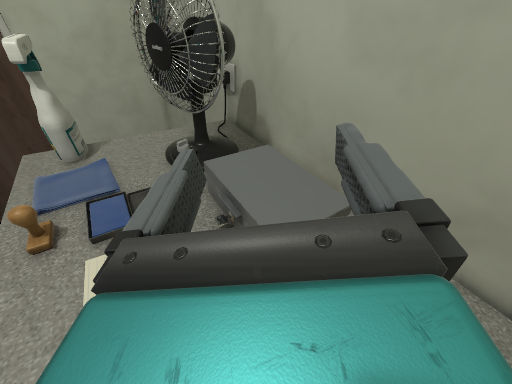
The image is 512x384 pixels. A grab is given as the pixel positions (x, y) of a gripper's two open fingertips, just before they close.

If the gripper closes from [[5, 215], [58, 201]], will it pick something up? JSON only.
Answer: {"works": false, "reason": "misses"}

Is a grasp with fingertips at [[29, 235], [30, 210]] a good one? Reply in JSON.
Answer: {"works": true}

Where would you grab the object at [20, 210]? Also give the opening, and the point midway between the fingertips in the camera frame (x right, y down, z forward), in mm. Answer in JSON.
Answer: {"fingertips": [[7, 227], [49, 216]], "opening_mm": 51, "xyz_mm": [-364, 48, 346]}

